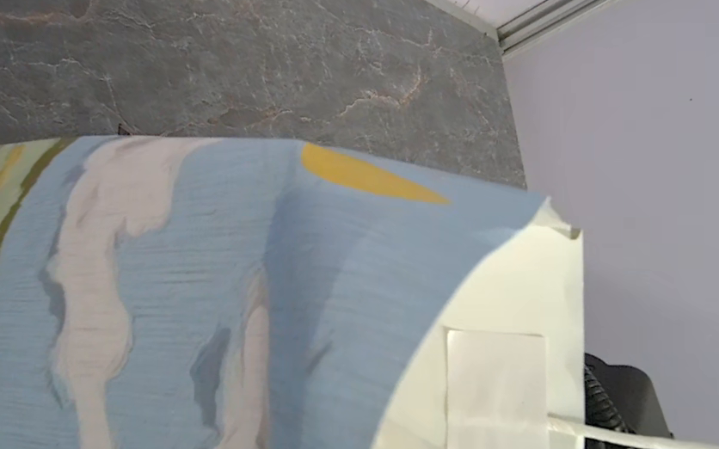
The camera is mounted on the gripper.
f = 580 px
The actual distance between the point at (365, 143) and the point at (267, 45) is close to 5 inches.
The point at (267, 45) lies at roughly 21 inches from the camera.
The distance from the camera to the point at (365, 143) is 23 inches.
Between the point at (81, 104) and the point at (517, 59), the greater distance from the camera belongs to the point at (517, 59).
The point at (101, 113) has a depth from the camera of 15 inches.
